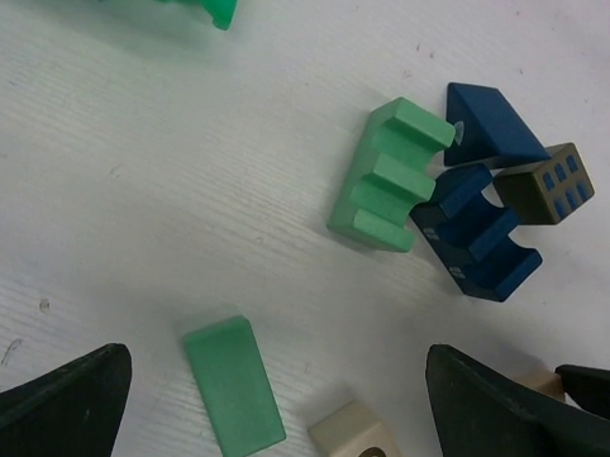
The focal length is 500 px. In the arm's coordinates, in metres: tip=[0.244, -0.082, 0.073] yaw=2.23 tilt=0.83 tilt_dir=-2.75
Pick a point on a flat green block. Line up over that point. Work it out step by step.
Flat green block: at (233, 386)
Going straight down, the gripper lands at: (234, 346)
Error right in the picture ≈ -0.001 m
Error up in the picture ≈ -0.017 m
Picture right, in the arm's axes = (cos(yaw), sin(yaw)) = (cos(2.23), sin(2.23)) = (-0.612, 0.790)
Picture up, in the arm's axes = (-sin(yaw), cos(yaw)) = (-0.790, -0.612)
Move = error right × picture right + error up × picture up = -0.001 × (-0.612, 0.790) + (-0.017) × (-0.790, -0.612) = (0.014, 0.010) m
Goal = tip + move = (0.244, -0.082) + (0.014, 0.010) = (0.258, -0.072) m
Distance to move = √(0.014² + 0.010²) = 0.017 m
Lined up already (within 0.02 m)? 0.017 < 0.02, so yes
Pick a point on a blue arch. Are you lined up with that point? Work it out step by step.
Blue arch: at (476, 232)
Going straight down, the gripper lands at: (234, 346)
Error right in the picture ≈ 0.110 m
Error up in the picture ≈ 0.051 m
Picture right, in the arm's axes = (cos(yaw), sin(yaw)) = (cos(2.23), sin(2.23)) = (-0.612, 0.790)
Picture up, in the arm's axes = (-sin(yaw), cos(yaw)) = (-0.790, -0.612)
Move = error right × picture right + error up × picture up = 0.110 × (-0.612, 0.790) + 0.051 × (-0.790, -0.612) = (-0.108, 0.056) m
Goal = tip + move = (0.244, -0.082) + (-0.108, 0.056) = (0.136, -0.026) m
Distance to move = √((-0.108)² + 0.056²) = 0.122 m
Lined up (within 0.02 m)? 0.122 ≥ 0.02, so no
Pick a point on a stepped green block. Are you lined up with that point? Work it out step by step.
Stepped green block: at (391, 175)
Going straight down, the gripper lands at: (234, 346)
Error right in the picture ≈ 0.062 m
Error up in the picture ≈ 0.073 m
Picture right, in the arm's axes = (cos(yaw), sin(yaw)) = (cos(2.23), sin(2.23)) = (-0.612, 0.790)
Picture up, in the arm's axes = (-sin(yaw), cos(yaw)) = (-0.790, -0.612)
Move = error right × picture right + error up × picture up = 0.062 × (-0.612, 0.790) + 0.073 × (-0.790, -0.612) = (-0.096, 0.004) m
Goal = tip + move = (0.244, -0.082) + (-0.096, 0.004) = (0.148, -0.078) m
Distance to move = √((-0.096)² + 0.004²) = 0.096 m
Lined up (within 0.02 m)? 0.096 ≥ 0.02, so no
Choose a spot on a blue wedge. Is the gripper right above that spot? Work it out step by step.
Blue wedge: at (495, 124)
Going straight down, the gripper lands at: (234, 346)
Error right in the picture ≈ 0.116 m
Error up in the picture ≈ 0.100 m
Picture right, in the arm's axes = (cos(yaw), sin(yaw)) = (cos(2.23), sin(2.23)) = (-0.612, 0.790)
Picture up, in the arm's axes = (-sin(yaw), cos(yaw)) = (-0.790, -0.612)
Move = error right × picture right + error up × picture up = 0.116 × (-0.612, 0.790) + 0.100 × (-0.790, -0.612) = (-0.150, 0.030) m
Goal = tip + move = (0.244, -0.082) + (-0.150, 0.030) = (0.094, -0.052) m
Distance to move = √((-0.150)² + 0.030²) = 0.153 m
Lined up (within 0.02 m)? 0.153 ≥ 0.02, so no
